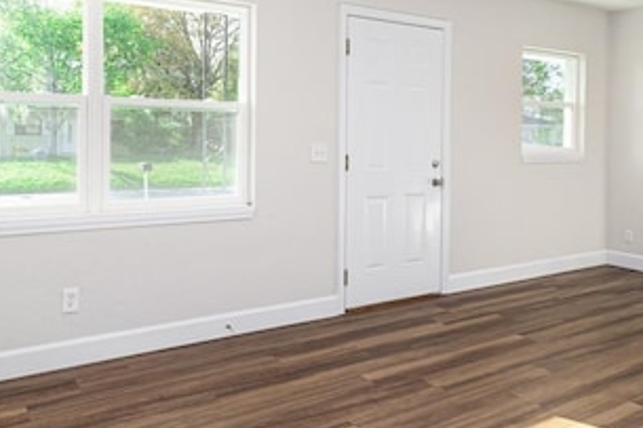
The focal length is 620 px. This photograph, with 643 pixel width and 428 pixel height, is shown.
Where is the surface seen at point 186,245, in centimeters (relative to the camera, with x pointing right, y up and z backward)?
(-81, -18, -376)

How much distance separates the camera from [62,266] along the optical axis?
132 inches

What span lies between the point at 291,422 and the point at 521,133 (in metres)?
3.71

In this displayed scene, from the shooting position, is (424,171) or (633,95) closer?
(424,171)

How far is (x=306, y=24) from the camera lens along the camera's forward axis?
4083mm

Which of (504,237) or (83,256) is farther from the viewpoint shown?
(504,237)

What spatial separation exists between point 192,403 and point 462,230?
2.91m

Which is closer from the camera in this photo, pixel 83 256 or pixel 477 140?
pixel 83 256

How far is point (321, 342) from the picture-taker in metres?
3.90

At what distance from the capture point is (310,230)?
429 centimetres

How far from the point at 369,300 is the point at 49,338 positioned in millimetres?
2231

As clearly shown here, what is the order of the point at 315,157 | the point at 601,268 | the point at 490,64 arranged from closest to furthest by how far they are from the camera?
the point at 315,157 < the point at 490,64 < the point at 601,268

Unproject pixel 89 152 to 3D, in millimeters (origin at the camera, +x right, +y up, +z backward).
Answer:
(-1285, 349, -3418)

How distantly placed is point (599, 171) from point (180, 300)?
4.49 meters

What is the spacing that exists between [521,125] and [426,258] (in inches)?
63.0

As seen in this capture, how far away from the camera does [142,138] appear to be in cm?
361

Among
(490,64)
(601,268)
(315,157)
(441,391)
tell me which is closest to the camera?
(441,391)

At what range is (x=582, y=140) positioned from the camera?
603cm

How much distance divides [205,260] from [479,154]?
259cm

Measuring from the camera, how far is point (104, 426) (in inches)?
109

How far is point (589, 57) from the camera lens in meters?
5.93

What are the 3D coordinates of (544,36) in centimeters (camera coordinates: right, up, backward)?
(206, 164, -553)

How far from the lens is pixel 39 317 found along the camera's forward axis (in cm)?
333
